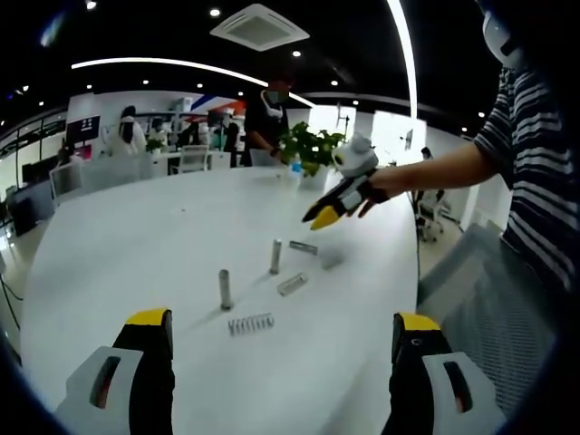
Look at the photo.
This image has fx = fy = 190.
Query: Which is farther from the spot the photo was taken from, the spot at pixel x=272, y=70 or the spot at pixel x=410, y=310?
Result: The spot at pixel x=272, y=70
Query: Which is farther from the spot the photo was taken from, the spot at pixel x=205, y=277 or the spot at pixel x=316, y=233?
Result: The spot at pixel x=316, y=233
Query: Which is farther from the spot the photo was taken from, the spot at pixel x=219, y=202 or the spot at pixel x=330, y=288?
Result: The spot at pixel x=219, y=202
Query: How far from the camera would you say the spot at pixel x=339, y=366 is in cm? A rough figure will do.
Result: 16 centimeters
